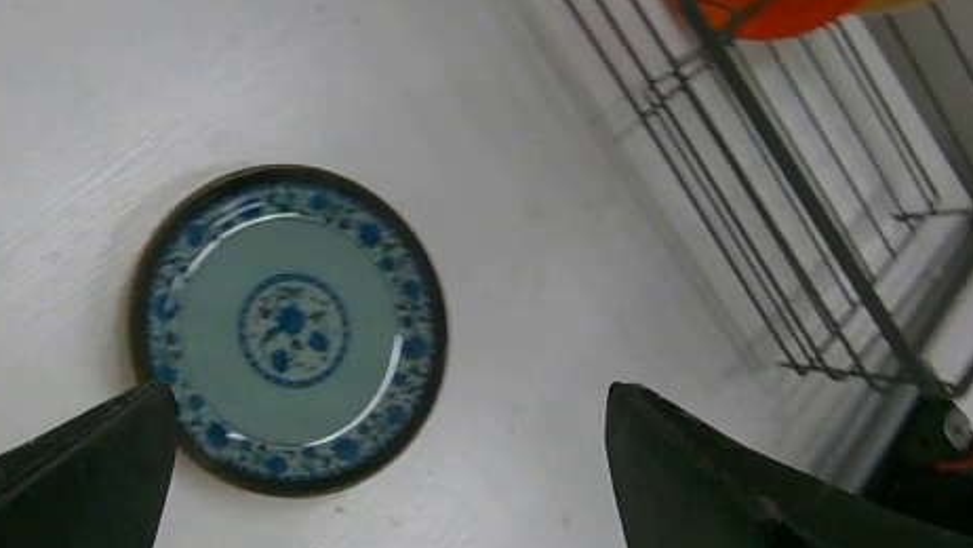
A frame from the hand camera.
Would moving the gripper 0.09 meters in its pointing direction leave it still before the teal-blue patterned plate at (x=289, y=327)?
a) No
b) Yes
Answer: b
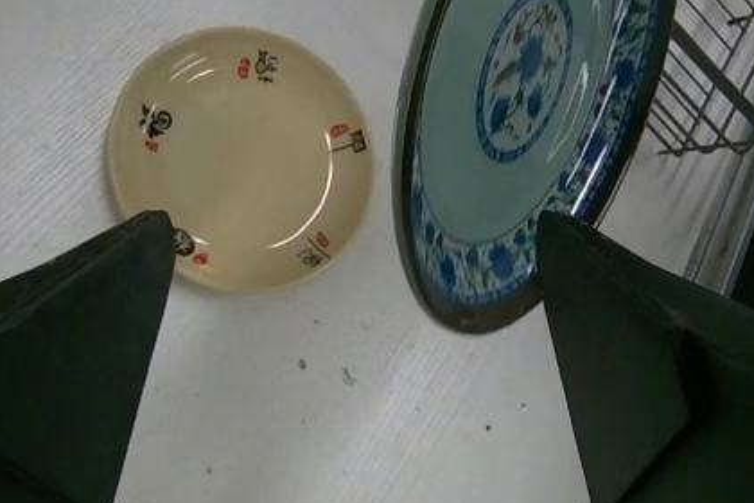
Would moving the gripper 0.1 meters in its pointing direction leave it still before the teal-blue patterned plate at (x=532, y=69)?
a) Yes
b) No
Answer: b
